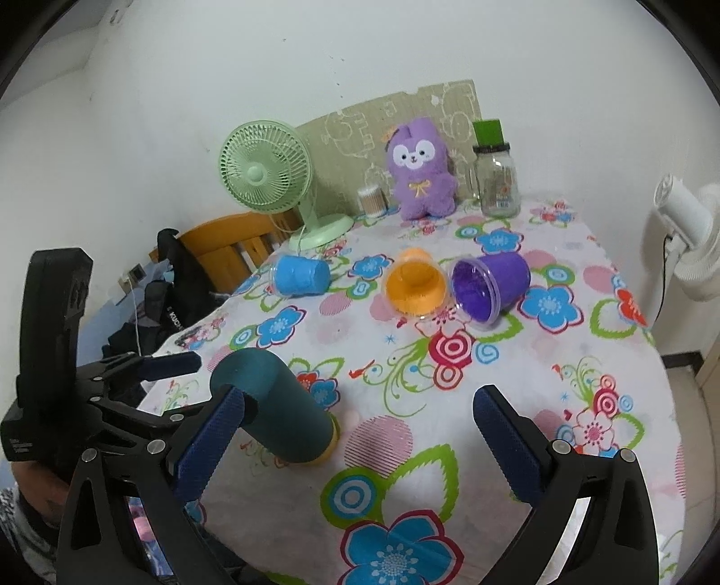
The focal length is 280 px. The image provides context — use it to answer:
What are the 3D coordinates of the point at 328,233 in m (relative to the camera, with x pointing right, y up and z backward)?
(-0.069, 0.173, -0.629)

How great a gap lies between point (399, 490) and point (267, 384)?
126 mm

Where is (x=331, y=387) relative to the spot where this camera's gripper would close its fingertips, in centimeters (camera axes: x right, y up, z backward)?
(-2.9, -4.7, -15.1)

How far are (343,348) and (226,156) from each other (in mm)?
484

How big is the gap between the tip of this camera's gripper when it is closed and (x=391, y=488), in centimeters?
11.4

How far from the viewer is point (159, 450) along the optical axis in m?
0.06

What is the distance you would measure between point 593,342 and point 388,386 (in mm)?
216

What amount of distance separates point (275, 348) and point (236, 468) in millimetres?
175

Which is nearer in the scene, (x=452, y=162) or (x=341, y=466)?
(x=341, y=466)

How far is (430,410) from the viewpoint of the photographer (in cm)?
22.1

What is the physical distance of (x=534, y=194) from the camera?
0.50m

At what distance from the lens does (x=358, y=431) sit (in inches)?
8.98

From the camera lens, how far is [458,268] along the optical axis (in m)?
0.28

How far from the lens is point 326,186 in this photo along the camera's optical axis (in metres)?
0.70

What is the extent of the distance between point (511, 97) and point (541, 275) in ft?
1.40

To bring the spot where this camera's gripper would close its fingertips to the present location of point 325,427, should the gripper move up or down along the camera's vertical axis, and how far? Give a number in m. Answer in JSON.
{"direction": "down", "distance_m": 0.063}

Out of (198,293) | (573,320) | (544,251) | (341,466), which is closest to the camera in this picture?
(341,466)

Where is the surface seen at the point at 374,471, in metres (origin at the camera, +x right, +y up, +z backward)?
(0.013, -0.131, -0.193)

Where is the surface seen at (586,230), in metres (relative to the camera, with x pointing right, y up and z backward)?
(0.387, 0.130, -0.337)

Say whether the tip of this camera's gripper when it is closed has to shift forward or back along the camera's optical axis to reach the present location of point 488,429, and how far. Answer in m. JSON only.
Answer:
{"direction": "back", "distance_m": 0.037}

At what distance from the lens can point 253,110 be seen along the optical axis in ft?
1.94

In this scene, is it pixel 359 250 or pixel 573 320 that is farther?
pixel 359 250

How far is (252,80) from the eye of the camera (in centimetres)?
52.2

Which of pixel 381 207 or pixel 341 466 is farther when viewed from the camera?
pixel 381 207

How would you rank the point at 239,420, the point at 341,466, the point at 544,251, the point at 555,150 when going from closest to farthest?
the point at 239,420 < the point at 341,466 < the point at 544,251 < the point at 555,150

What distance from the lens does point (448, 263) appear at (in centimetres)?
39.3

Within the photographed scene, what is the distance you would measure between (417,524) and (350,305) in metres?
0.29
